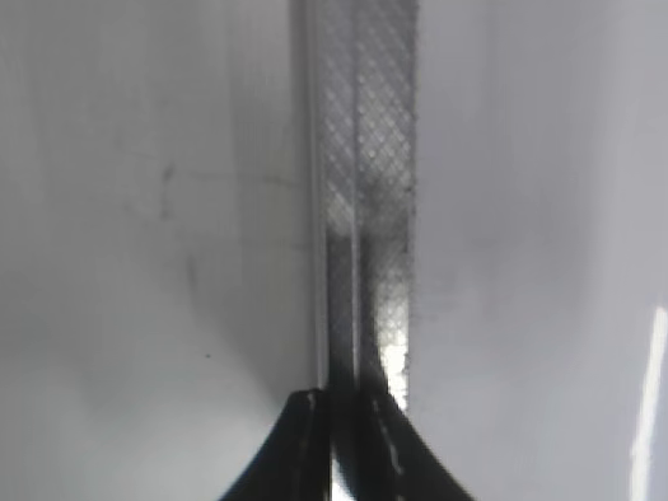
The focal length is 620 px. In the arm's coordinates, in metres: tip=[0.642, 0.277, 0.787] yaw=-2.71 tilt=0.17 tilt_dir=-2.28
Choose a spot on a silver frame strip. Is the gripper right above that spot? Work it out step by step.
Silver frame strip: at (364, 179)
Where the gripper would land: (328, 426)
Error right in the image ~ 0.005 m
Error up in the image ~ 0.048 m
Image right, in the arm's axes = (cos(yaw), sin(yaw)) = (cos(-2.71), sin(-2.71)) = (-0.908, -0.418)
Image up, in the arm's axes = (-sin(yaw), cos(yaw)) = (0.418, -0.908)
Move = error right * image right + error up * image up = 0.005 * (-0.908, -0.418) + 0.048 * (0.418, -0.908) = (0.016, -0.046) m
Target = tip + move = (0.642, 0.277) + (0.016, -0.046) = (0.658, 0.231) m
Distance to move = sqrt(0.016**2 + (-0.046)**2) = 0.049 m
Lined up (within 0.02 m)? 0.049 >= 0.02, so no
